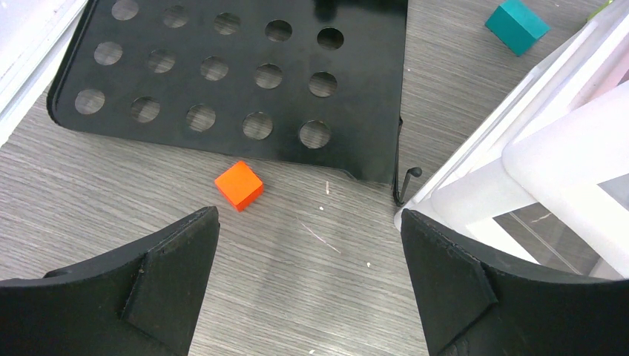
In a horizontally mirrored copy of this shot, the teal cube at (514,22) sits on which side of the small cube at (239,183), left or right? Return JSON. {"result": "left"}
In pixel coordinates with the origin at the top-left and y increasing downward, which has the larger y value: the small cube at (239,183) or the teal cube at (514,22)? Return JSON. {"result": "the small cube"}
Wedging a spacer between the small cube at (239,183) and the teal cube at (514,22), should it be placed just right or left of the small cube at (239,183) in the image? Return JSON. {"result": "right"}
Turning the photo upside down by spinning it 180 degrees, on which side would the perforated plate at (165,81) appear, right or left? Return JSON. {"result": "right"}
